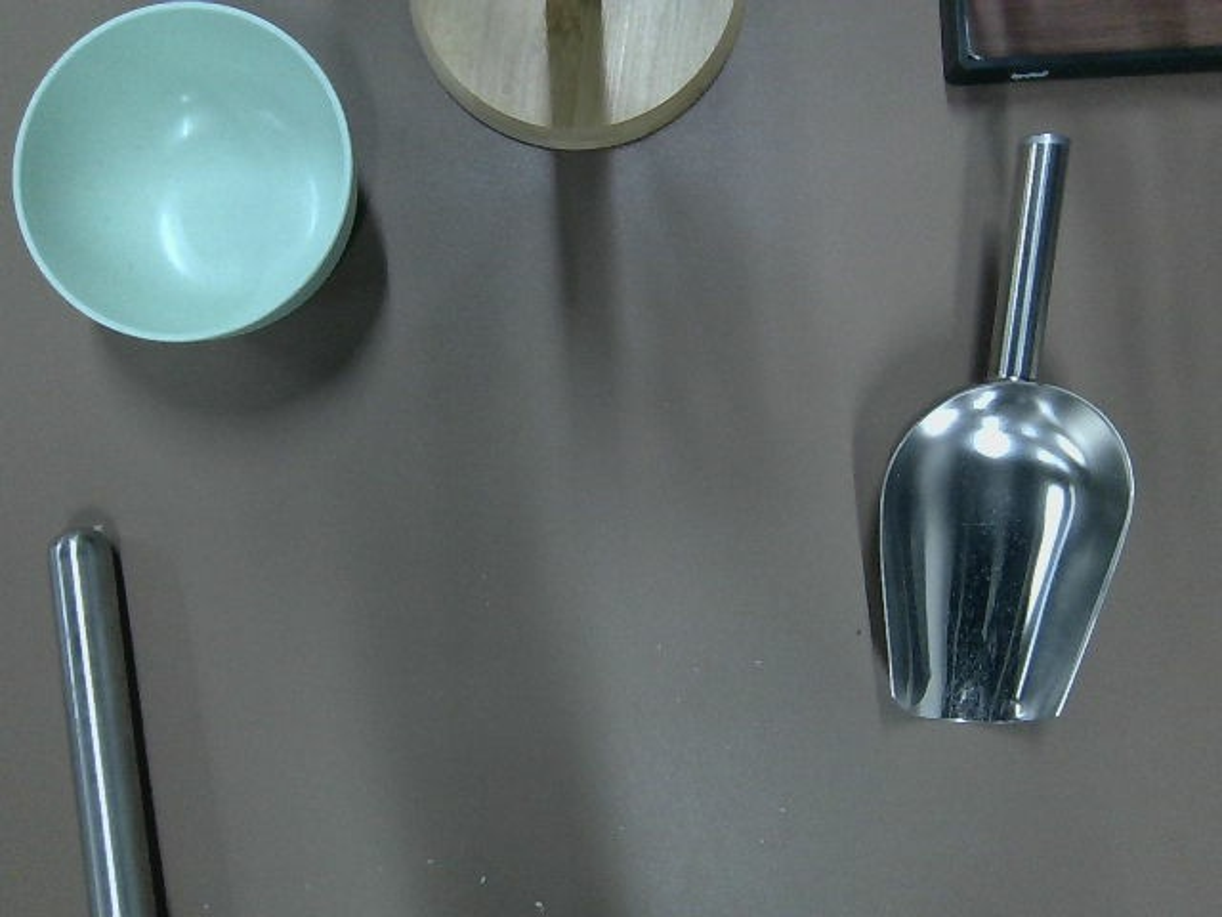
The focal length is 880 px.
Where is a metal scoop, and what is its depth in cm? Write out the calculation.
Pixel: (1007, 488)
Edges: (937, 408), (1131, 473)
Size in the image = sqrt((1131 - 937)^2 + (473 - 408)^2) = 205 px
True size: about 7.8 cm
Depth = focal length * true size / size in the image = 880 * 7.8 / 205 = 33.5 cm
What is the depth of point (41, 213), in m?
0.35
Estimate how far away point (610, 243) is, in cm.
39.1
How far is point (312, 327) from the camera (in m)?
0.39
